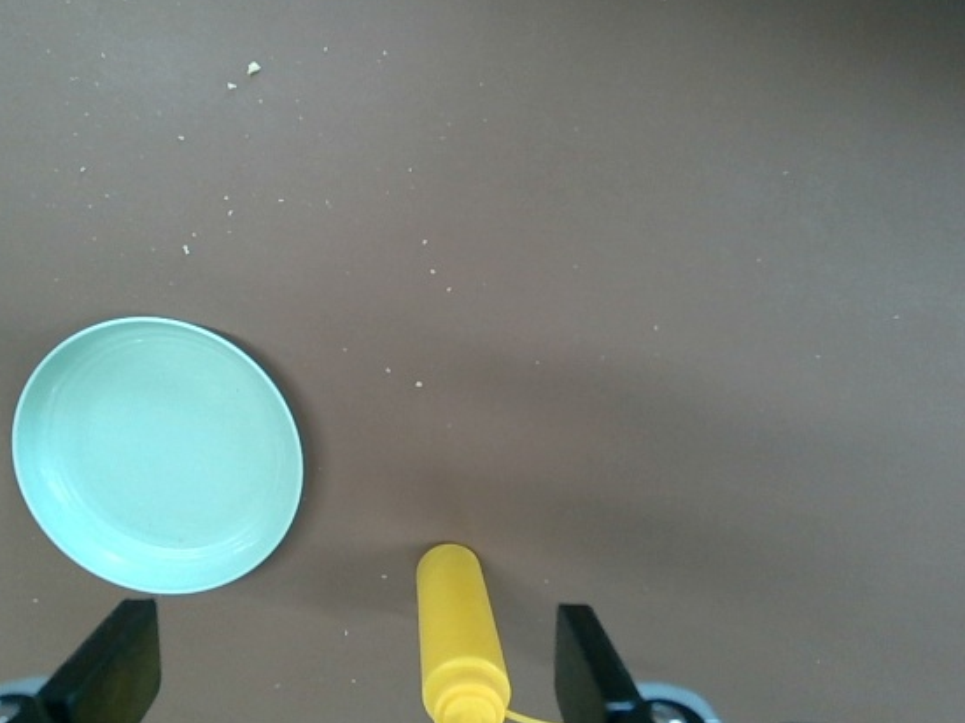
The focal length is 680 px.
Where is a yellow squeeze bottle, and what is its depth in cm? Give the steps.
Position in the image: (464, 676)
Opposite edges: (420, 657), (500, 652)
Span in pixels = sqrt((500 - 420)^2 + (657 - 652)^2) = 80 px
True span ≈ 4.6 cm
Depth = focal length * true span / span in pixels = 680 * 4.6 / 80 = 39.1 cm
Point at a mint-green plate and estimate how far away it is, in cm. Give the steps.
Position in the image: (156, 452)
Opposite edges: (13, 455), (300, 455)
Span in pixels = 300 - 13 = 287 px
True span ≈ 19.7 cm
Depth = focal length * true span / span in pixels = 680 * 19.7 / 287 = 46.7 cm
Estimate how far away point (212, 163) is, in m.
0.44
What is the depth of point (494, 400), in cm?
46.8
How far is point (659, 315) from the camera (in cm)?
45.2
